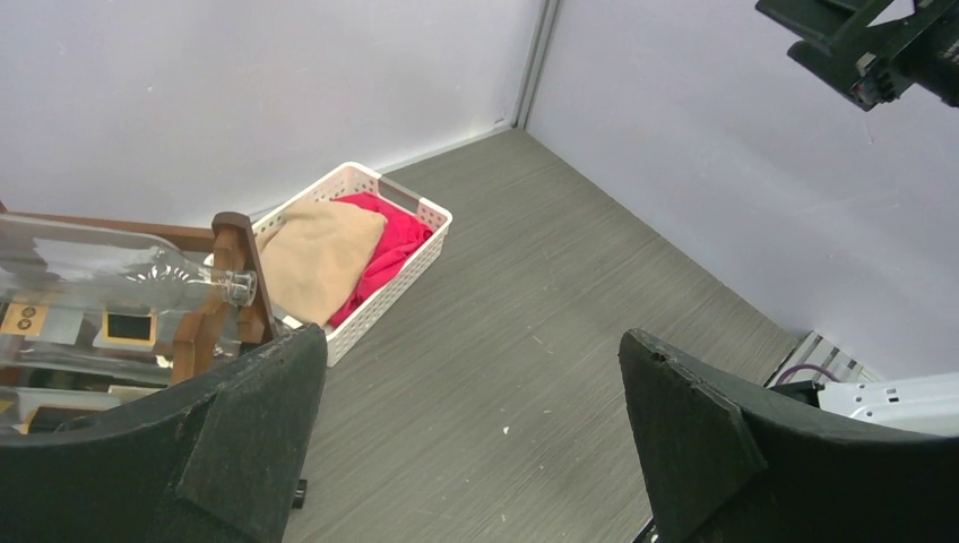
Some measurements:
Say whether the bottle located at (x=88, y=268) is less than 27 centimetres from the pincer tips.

no

